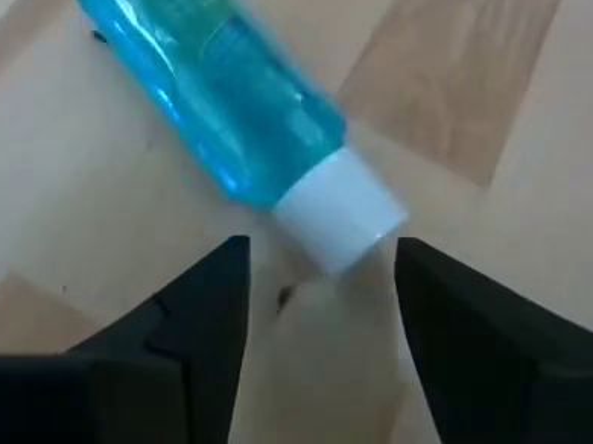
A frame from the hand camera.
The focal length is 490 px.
Q: fingertip offset to the bottle in gripper frame? I need it in millimeters. Number only. Count right and down and forward as positive.
(-14, -28, 6)
